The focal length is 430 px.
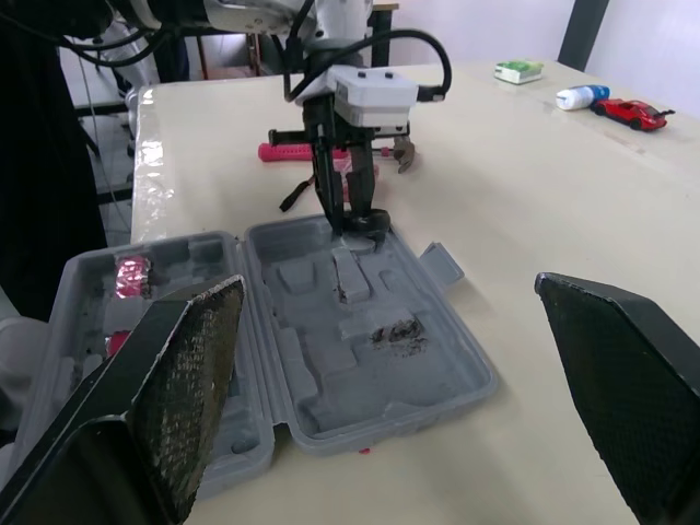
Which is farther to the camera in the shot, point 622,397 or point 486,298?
point 486,298

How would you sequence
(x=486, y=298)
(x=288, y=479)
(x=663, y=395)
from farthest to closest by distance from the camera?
(x=486, y=298), (x=288, y=479), (x=663, y=395)

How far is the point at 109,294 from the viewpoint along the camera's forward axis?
302mm

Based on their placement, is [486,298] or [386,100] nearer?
[386,100]

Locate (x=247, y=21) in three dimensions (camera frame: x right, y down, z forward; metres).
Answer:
(-0.075, -0.180, 0.318)

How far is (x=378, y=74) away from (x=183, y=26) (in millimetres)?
163

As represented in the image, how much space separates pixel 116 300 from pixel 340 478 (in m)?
0.184

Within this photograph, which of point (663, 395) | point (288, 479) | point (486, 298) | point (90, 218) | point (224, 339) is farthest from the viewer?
point (90, 218)

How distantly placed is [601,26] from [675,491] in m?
1.068

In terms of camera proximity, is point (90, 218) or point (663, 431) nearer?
point (663, 431)

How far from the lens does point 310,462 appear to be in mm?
220

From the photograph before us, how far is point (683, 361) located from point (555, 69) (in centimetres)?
97.4

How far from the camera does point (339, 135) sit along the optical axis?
316 millimetres

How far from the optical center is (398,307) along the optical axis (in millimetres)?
296

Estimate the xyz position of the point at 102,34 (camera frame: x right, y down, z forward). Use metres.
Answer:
(-0.200, -0.185, 0.346)

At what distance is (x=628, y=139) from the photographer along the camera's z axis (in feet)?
1.938

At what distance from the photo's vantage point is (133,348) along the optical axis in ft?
0.209

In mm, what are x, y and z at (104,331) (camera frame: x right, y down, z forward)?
(-149, 42, 260)

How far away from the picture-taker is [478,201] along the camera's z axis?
0.434 metres

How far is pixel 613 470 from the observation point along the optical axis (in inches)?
2.89

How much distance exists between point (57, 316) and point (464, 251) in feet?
0.989

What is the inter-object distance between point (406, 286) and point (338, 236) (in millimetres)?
73

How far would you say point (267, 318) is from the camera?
0.273 metres
